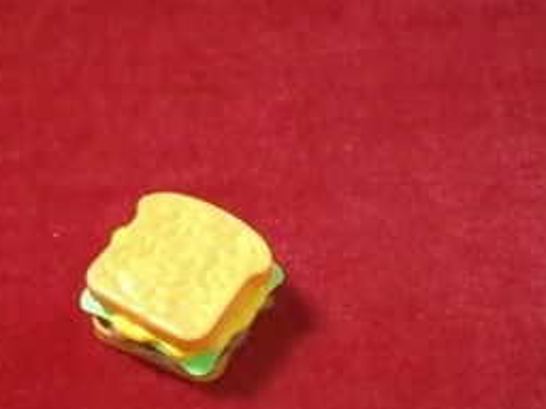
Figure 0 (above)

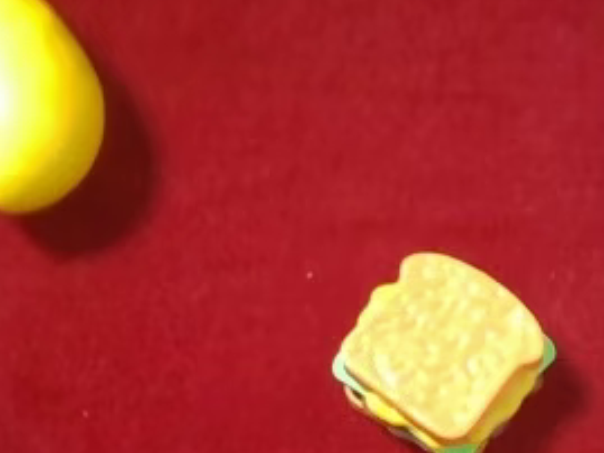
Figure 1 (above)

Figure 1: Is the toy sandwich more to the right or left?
Right
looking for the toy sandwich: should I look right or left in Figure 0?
Left
